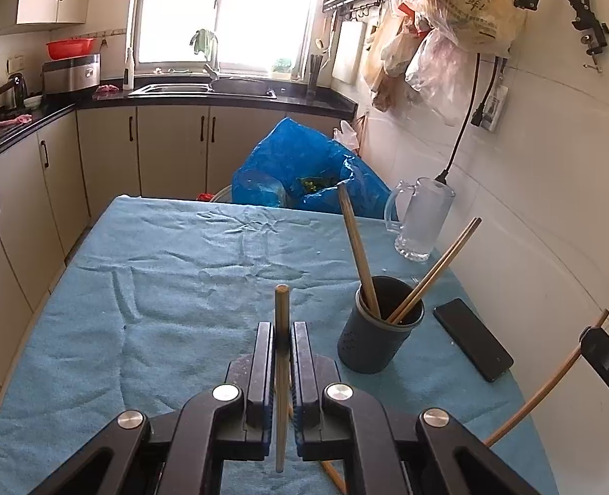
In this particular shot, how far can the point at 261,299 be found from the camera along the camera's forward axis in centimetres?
43.2

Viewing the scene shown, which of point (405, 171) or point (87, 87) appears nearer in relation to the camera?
point (405, 171)

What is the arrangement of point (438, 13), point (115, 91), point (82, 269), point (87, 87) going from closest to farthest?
point (82, 269) → point (438, 13) → point (87, 87) → point (115, 91)

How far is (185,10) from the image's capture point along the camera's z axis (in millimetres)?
1453

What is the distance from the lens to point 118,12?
1250 mm

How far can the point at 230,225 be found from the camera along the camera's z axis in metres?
0.567

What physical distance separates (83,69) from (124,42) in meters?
0.565

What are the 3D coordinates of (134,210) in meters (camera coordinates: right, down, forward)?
(-0.335, -0.074, 0.544)

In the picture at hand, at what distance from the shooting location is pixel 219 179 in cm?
153.3

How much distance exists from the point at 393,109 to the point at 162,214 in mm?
916

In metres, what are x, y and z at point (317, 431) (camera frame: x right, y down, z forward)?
(0.004, 0.046, 0.068)

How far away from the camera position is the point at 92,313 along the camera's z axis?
0.335 metres

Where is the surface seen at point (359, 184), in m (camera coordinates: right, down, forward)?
(0.137, -0.155, 0.752)

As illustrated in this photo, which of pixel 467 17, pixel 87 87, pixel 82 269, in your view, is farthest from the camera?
pixel 87 87

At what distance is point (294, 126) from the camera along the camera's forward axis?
0.821 metres

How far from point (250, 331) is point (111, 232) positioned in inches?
12.74

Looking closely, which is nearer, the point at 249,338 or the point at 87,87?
the point at 249,338

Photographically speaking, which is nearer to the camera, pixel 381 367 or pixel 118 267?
pixel 381 367

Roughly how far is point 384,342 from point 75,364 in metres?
0.360

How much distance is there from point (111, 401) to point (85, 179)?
63.00 inches

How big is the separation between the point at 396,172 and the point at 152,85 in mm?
1426

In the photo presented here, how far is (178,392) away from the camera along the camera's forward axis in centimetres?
28.8

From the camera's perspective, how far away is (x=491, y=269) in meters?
0.601
